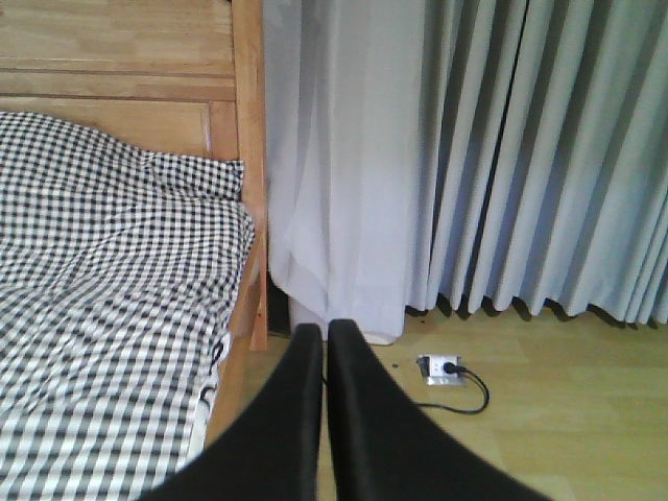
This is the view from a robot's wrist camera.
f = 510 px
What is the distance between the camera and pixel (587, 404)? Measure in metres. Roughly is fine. 1.42 metres
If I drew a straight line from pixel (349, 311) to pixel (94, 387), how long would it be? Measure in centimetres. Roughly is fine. 94 centimetres
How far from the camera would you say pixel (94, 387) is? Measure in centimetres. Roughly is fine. 62 centimetres
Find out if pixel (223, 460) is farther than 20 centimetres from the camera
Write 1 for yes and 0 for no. 0
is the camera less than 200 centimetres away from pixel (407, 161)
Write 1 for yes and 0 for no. 1
